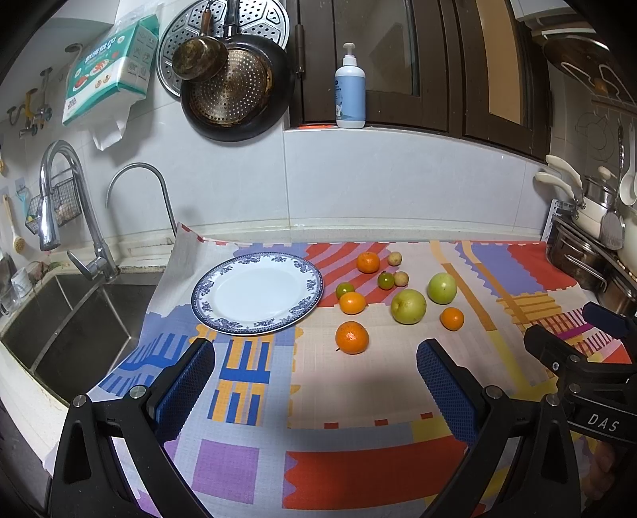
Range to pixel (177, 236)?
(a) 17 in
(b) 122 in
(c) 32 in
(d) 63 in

a

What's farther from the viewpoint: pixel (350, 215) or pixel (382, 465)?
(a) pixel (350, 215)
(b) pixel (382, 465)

a

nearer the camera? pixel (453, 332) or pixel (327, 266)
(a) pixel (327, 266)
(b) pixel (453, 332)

b

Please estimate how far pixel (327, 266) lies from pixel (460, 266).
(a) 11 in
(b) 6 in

a

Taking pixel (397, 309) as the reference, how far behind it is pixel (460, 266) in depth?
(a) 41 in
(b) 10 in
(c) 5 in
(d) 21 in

c

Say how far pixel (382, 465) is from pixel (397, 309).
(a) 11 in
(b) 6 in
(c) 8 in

c

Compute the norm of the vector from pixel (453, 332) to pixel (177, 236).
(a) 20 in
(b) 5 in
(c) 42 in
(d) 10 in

a

